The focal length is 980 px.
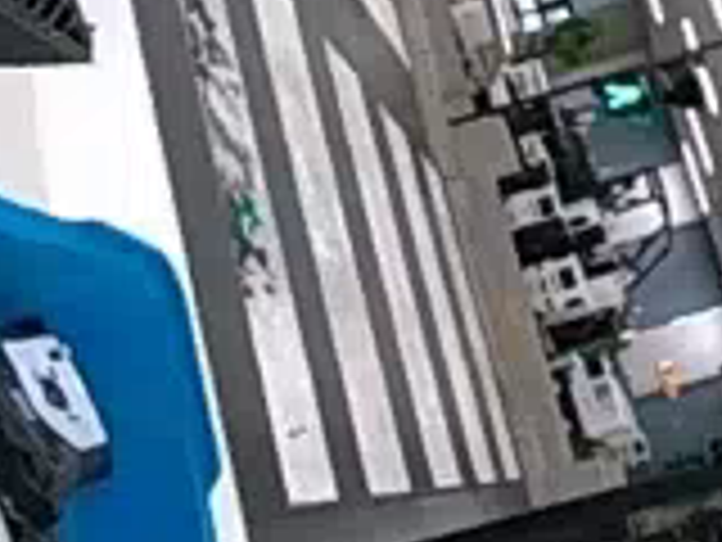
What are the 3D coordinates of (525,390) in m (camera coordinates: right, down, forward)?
(1.269, 0.916, 7.389)

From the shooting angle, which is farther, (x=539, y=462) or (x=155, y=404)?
(x=539, y=462)

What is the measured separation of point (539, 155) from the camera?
8045mm

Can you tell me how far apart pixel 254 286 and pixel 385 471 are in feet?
3.490

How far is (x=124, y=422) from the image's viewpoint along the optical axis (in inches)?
19.61

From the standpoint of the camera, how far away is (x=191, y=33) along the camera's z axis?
10.326 feet

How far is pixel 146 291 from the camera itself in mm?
510

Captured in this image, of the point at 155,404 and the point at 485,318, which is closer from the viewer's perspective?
the point at 155,404

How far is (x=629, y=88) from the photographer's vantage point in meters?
7.520

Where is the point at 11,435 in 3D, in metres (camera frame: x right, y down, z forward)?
(-0.129, 0.062, 0.374)

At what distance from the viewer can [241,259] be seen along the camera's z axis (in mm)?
2939

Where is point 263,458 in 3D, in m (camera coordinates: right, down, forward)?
(-0.257, 0.509, 2.665)

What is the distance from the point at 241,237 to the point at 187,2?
803mm

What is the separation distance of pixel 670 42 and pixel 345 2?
286.6 centimetres

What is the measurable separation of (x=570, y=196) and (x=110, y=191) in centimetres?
787.6

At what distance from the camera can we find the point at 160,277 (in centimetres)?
51.4

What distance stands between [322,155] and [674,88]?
4258mm

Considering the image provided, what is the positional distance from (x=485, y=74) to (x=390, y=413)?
14.142ft

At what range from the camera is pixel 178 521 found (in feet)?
1.582

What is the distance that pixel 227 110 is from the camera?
3.216 m
